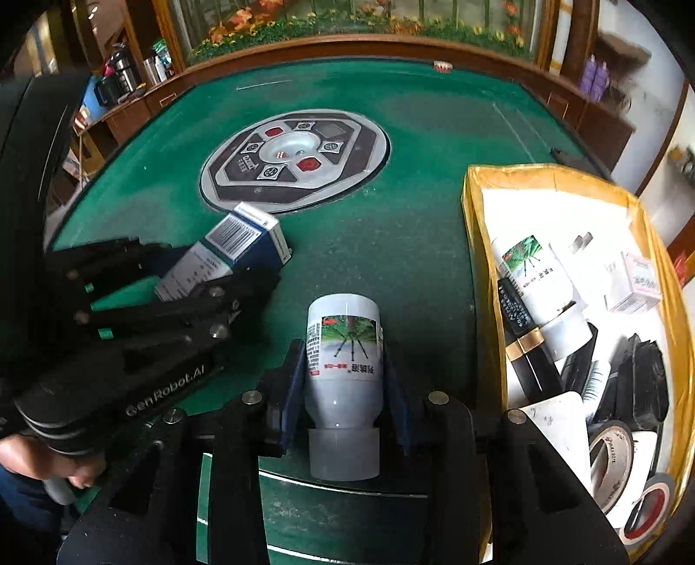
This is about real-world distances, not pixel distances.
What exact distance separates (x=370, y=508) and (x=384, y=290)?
11.9cm

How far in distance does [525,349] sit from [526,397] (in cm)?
2.8

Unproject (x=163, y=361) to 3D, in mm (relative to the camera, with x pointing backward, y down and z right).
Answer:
(-67, 24, -56)

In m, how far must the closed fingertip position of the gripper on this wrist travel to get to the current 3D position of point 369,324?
0.028

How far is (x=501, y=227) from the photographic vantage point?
0.134 m

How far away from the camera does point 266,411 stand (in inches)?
2.88

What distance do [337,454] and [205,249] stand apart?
0.120 meters

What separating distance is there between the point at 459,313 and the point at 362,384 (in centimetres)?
7.7

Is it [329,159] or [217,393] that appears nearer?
[217,393]

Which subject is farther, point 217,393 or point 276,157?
point 276,157

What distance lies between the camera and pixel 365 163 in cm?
21.5

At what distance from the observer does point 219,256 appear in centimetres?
13.0

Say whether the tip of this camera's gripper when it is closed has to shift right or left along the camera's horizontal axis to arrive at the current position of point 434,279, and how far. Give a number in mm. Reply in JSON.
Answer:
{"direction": "right", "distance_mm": 53}

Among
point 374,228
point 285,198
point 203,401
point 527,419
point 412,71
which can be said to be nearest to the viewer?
point 527,419

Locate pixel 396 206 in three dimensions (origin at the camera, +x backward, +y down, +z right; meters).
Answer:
(-0.186, -0.056, 0.038)

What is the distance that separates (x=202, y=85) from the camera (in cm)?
47.5

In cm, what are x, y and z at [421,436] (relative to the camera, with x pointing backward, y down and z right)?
(-6.4, 4.3, 2.2)

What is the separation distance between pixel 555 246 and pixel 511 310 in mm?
57

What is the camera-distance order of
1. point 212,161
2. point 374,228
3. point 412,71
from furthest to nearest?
point 412,71 > point 212,161 > point 374,228

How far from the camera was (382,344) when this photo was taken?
0.116m

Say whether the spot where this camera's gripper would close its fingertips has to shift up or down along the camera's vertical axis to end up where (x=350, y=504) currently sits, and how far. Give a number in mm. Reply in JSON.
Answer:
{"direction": "down", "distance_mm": 69}

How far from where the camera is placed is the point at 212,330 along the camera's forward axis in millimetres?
87

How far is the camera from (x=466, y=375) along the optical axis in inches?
4.90

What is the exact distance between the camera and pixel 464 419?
6.5 centimetres

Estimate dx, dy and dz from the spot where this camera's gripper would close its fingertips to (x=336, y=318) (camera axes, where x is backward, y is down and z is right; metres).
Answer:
(0.020, -0.023, -0.004)

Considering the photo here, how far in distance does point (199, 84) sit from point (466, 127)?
26.42 inches

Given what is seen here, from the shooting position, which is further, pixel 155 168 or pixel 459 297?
pixel 155 168
